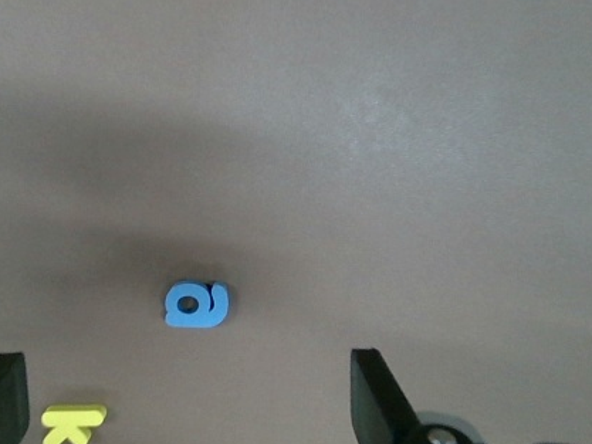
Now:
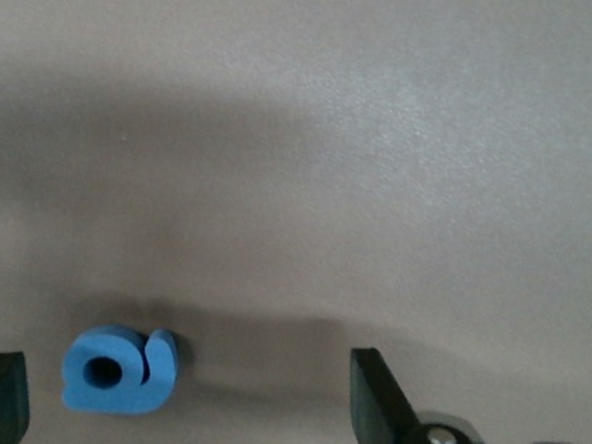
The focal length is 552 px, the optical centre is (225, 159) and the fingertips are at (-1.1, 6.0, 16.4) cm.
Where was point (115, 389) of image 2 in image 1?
[195, 314]
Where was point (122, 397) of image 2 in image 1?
[198, 318]
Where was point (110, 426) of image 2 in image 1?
[192, 333]
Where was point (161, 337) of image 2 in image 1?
[220, 284]
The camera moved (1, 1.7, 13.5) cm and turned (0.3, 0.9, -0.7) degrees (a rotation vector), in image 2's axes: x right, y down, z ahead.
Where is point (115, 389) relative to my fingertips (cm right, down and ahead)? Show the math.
Same point in image 1: (195, 314)
Lens distortion: small
With the camera's turn undone = (195, 314) rotated by (-0.3, -0.9, 0.7) degrees = (184, 317)
Parallax in y = 317 - 389 = -72 px
Pixels from centre = 317 - 159 = 158 px
Depth = (focal length · move down - pixels from centre · move ahead) / parallax = (552 · 1.7 - 158 · 13.5) / (-72) = (938.4 - 2133) / (-72) = -1194.6 / (-72) = 16.6 cm
Right of the camera = (x - centre x) · depth / focal length = (115 - 225) · 16.6 / 552 = -3.3 cm
Down from the camera = (y - centre y) · depth / focal length = (389 - 159) · 16.6 / 552 = 6.9 cm
From the fingertips = (right, down, depth) - fingertips = (-3.3, 6.9, 16.6) - (-1.1, 6.0, 16.4) = (-2.2, 0.9, 0.2) cm
Between the fingers? maybe
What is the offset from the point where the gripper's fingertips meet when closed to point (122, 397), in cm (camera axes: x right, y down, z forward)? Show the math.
Same point in image 1: (198, 318)
Lens distortion: small
With the camera's turn undone = (198, 318) rotated by (-0.3, -0.9, 0.7) degrees = (187, 321)
Parallax in y = 321 - 397 = -76 px
Pixels from centre = 321 - 159 = 162 px
Depth = (focal length · move down - pixels from centre · move ahead) / parallax = (552 · 1.7 - 162 · 13.5) / (-76) = (938.4 - 2187) / (-76) = -1248.6 / (-76) = 16.4 cm
Right of the camera = (x - centre x) · depth / focal length = (122 - 225) · 16.4 / 552 = -3.1 cm
Down from the camera = (y - centre y) · depth / focal length = (397 - 159) · 16.4 / 552 = 7.1 cm
From the fingertips = (right, down, depth) - fingertips = (-3.1, 7.1, 16.4) - (-1.1, 6.0, 16.4) = (-2.0, 1.1, 0.0) cm
Between the fingers? maybe
